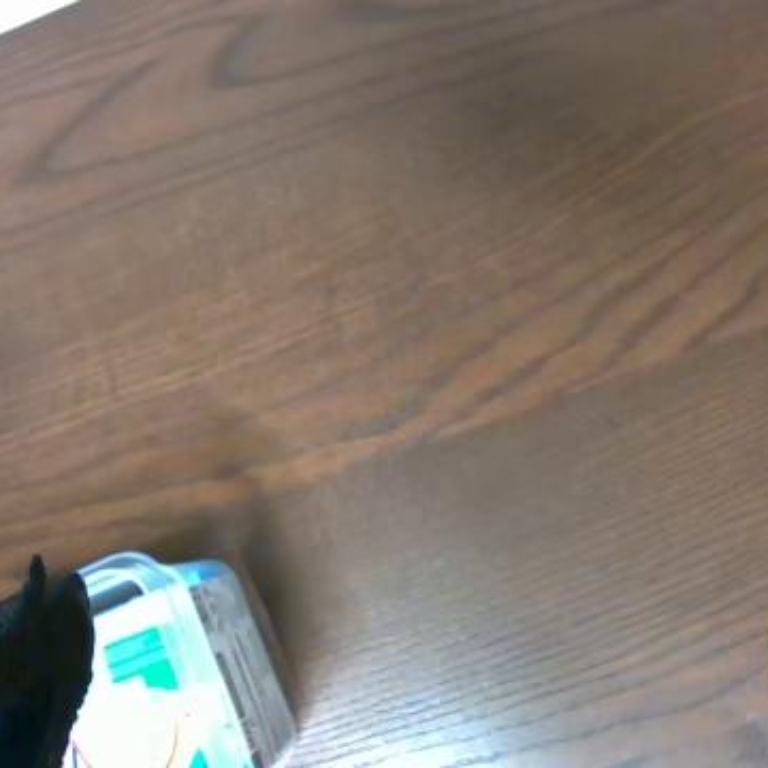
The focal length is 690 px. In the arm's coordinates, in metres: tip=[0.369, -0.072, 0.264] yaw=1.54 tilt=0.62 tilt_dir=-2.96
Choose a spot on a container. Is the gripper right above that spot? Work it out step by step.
Container: at (186, 702)
Spot straight below the gripper: (513, 540)
Error right in the image ≈ -0.143 m
Error up in the image ≈ -0.070 m
Image right, in the arm's axes = (cos(yaw), sin(yaw)) = (cos(1.54), sin(1.54)) = (0.031, 1.000)
Image up, in the arm's axes = (-sin(yaw), cos(yaw)) = (-1.000, 0.031)
Move = error right × image right + error up × image up = -0.143 × (0.031, 1.000) + (-0.070) × (-1.000, 0.031) = (0.066, -0.145) m
Goal = tip + move = (0.369, -0.072) + (0.066, -0.145) = (0.435, -0.217) m
Distance to move = √(0.066² + (-0.145)²) = 0.159 m
Lined up (within 0.02 m)? 0.159 ≥ 0.02, so no
